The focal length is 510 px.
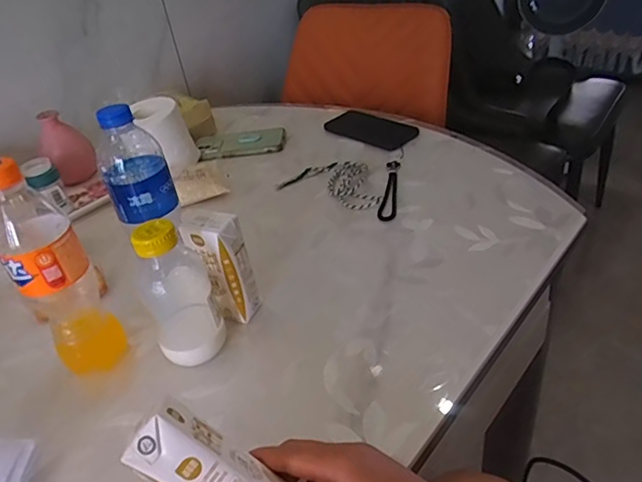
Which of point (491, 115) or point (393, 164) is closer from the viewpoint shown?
point (393, 164)

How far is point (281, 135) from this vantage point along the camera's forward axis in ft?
2.792

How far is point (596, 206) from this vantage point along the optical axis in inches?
63.69

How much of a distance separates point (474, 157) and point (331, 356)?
1.277 feet

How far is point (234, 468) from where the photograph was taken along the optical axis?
31.8cm

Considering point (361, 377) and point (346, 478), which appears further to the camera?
point (361, 377)

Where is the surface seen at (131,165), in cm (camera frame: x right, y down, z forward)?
(-18.7, -7.4, 50.0)

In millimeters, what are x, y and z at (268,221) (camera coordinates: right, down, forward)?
(-70, -26, 681)

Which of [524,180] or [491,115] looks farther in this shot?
[491,115]

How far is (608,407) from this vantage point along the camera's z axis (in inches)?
44.53

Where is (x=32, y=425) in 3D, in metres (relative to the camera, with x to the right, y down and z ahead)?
(-0.266, 0.170, 0.471)

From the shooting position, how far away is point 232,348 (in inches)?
20.02

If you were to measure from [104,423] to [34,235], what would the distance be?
176 mm

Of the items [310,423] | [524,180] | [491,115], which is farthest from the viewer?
[491,115]

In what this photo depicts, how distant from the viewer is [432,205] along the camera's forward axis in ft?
2.188

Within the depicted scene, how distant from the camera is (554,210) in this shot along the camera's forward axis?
60.7 centimetres

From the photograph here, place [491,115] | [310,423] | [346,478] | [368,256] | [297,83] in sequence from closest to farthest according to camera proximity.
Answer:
[346,478] → [310,423] → [368,256] → [297,83] → [491,115]

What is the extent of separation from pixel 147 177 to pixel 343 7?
614mm

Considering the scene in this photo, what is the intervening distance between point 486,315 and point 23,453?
41.7cm

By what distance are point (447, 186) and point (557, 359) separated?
2.381 feet

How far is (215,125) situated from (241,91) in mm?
264

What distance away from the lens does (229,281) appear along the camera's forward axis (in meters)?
0.497

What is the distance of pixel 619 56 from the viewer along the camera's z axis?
1787 millimetres
